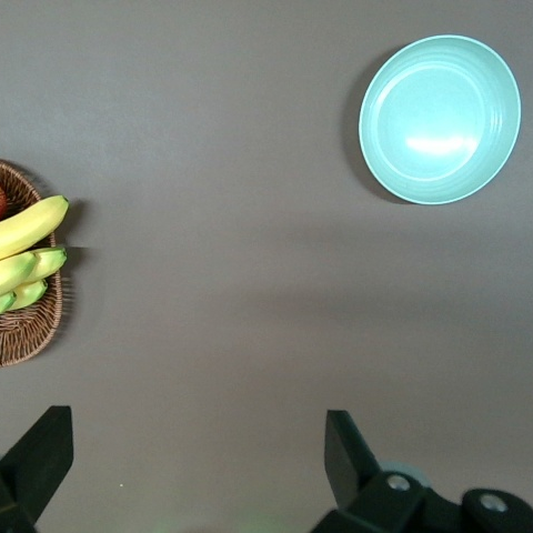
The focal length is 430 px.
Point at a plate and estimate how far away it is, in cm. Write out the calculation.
Location: (441, 106)
Edges: (439, 36), (439, 203)
Span in pixels = 203 - 36 = 167 px
Actual span: about 19.8 cm
Distance = focal length * actual span / span in pixels = 430 * 19.8 / 167 = 51.0 cm
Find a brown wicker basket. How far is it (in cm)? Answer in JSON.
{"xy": [7, 339], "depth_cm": 58.8}
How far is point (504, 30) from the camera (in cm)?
52.4
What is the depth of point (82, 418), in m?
0.63
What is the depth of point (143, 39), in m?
0.52
